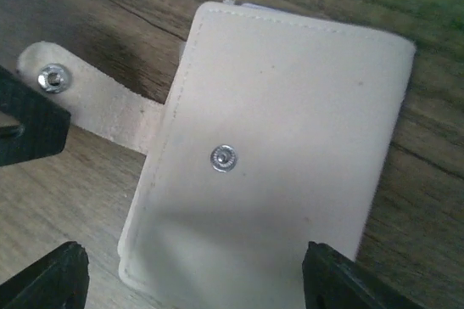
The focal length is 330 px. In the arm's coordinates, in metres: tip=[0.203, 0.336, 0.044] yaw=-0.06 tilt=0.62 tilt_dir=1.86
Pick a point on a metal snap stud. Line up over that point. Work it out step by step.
Metal snap stud: pixel (223, 157)
Spot straight below the gripper: (205, 256)
Error right in the image: about 0.006 m
Error up in the image: about 0.031 m
Image right, in the arm's axes = (cos(yaw), sin(yaw)) = (cos(-0.06), sin(-0.06)) = (0.998, -0.060)
Image up, in the arm's axes = (-sin(yaw), cos(yaw)) = (0.060, 0.998)
Move = error right * image right + error up * image up = 0.006 * (0.998, -0.060) + 0.031 * (0.060, 0.998) = (0.008, 0.031) m
New position = tip + move = (0.203, 0.336) + (0.008, 0.031) = (0.211, 0.367) m
Distance to move = sqrt(0.008^2 + 0.031^2) = 0.032 m
Lined up before moving (within 0.02 m)? 0.032 >= 0.02, so no
